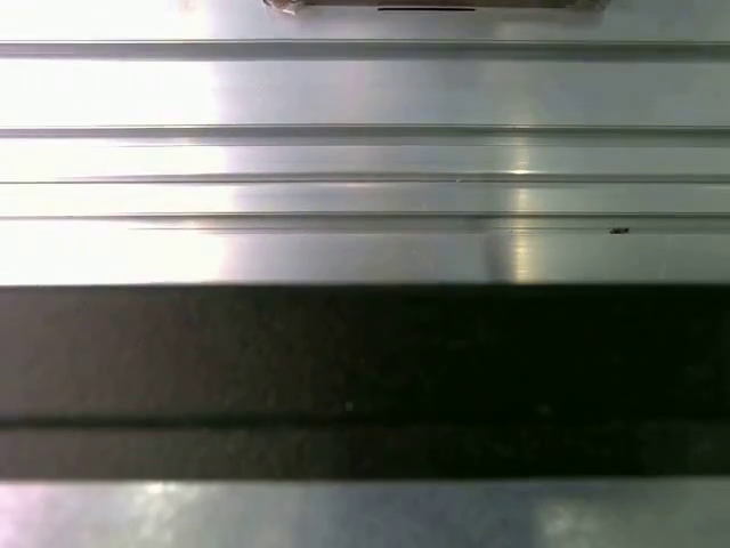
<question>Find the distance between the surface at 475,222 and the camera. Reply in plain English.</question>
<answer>The z-distance from the camera to the surface at 475,222 is 8.3 in.</answer>
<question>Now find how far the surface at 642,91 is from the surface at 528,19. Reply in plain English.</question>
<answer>The distance of the surface at 528,19 from the surface at 642,91 is about 2.5 in.</answer>
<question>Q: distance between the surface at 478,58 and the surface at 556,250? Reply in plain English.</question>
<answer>A straight line from the surface at 478,58 to the surface at 556,250 would be 3.7 in long.</answer>
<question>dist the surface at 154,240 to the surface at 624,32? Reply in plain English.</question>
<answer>In the real scene, the surface at 154,240 and the surface at 624,32 are separated by 9.3 in, point to point.</answer>
